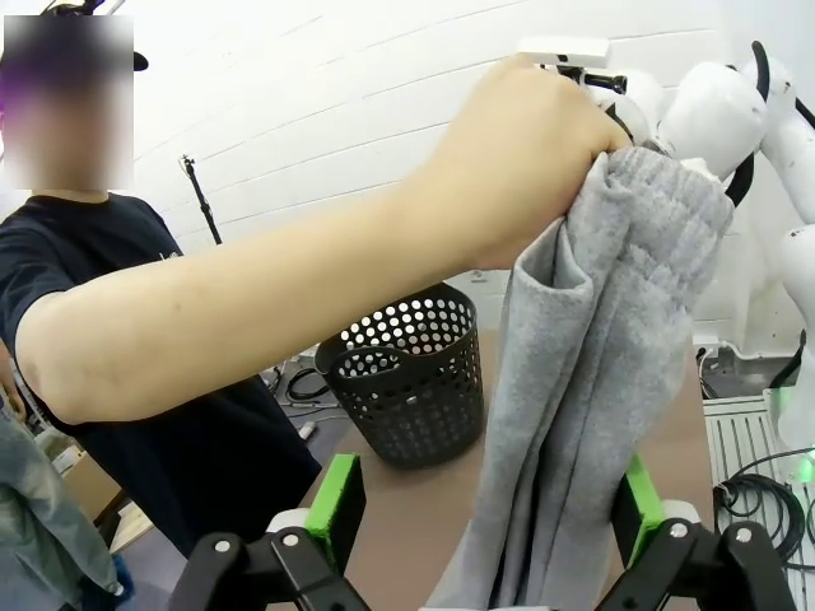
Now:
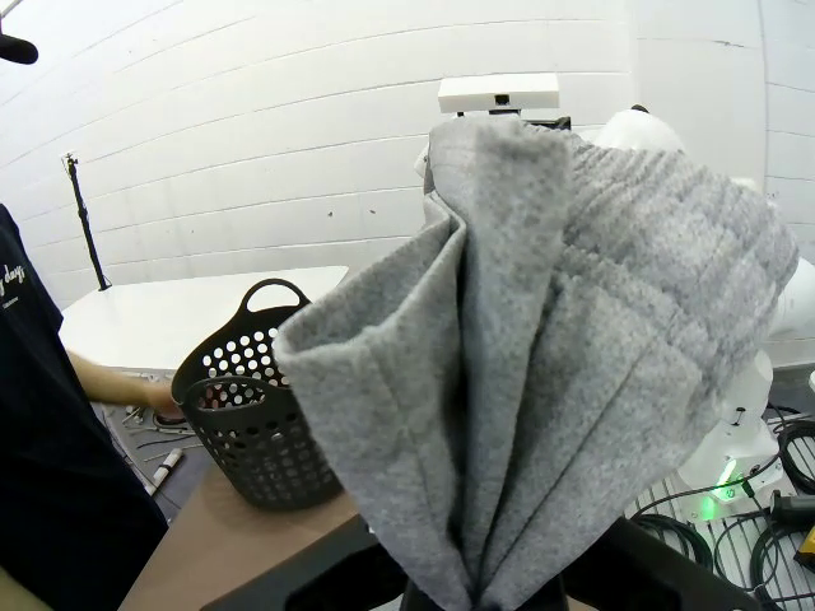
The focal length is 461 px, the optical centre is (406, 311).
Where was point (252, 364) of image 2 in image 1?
[386, 336]
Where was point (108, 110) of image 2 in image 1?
[217, 109]
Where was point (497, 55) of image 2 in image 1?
[589, 22]
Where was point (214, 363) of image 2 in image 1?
[351, 337]
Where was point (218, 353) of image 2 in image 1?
[354, 328]
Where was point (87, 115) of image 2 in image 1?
[196, 116]
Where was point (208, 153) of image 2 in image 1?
[322, 141]
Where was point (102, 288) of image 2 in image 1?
hidden
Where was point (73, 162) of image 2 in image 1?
[189, 162]
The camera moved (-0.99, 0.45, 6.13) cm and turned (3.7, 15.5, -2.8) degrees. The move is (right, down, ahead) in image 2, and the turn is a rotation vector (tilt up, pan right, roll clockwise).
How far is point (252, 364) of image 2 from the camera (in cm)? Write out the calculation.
Match in image 1: (386, 336)
Lens distortion: small
Without the rotation = (386, 336) rotated by (-3.7, -15.5, 2.8) degrees = (254, 364)
Parallax in x = 254 - 252 = 2 px, too small to triangulate
Estimated depth ≈ 65.9 cm
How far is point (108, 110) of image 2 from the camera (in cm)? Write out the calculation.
Match in image 1: (217, 109)
Lens distortion: too large to triangulate
Estimated depth ≈ 165.0 cm
